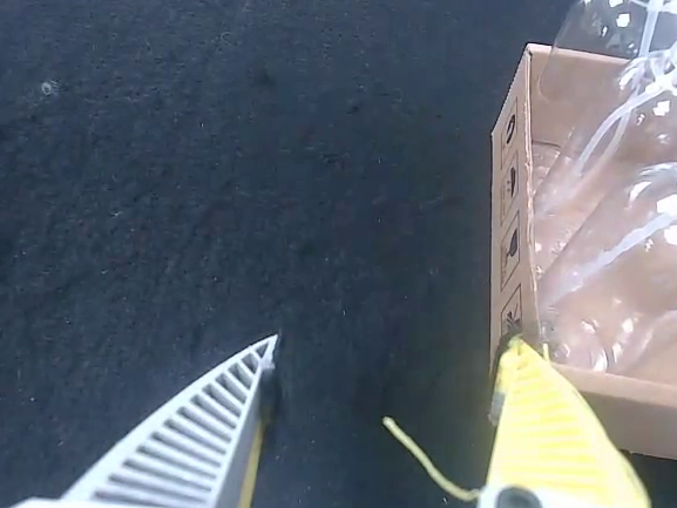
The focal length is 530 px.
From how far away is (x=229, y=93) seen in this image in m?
0.29

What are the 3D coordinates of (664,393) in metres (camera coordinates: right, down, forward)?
(0.087, 0.037, 0.140)

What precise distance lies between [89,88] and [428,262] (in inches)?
7.95

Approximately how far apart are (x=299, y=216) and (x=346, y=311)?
0.05m

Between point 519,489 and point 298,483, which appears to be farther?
point 298,483

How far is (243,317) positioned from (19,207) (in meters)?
0.12

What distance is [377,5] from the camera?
33.2 centimetres

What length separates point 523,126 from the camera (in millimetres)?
216

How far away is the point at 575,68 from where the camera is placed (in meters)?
0.23

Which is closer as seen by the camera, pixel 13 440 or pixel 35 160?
pixel 13 440

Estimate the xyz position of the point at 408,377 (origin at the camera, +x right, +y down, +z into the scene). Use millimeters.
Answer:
(27, 47, 201)

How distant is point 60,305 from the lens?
215 millimetres

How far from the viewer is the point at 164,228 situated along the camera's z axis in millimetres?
237

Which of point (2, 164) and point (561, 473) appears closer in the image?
point (561, 473)

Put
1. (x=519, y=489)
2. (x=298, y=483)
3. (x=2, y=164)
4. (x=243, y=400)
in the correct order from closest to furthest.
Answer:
(x=519, y=489), (x=243, y=400), (x=298, y=483), (x=2, y=164)

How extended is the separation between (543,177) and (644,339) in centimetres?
9.3

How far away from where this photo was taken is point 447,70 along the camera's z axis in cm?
29.9

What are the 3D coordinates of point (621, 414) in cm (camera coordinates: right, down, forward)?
(8.0, 4.5, 14.9)

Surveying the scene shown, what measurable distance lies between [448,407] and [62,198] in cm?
19.2

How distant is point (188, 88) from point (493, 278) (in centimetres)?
18.8

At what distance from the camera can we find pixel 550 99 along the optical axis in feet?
0.79

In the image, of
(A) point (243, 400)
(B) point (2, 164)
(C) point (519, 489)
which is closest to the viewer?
(C) point (519, 489)

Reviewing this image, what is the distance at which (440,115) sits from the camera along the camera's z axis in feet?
0.92
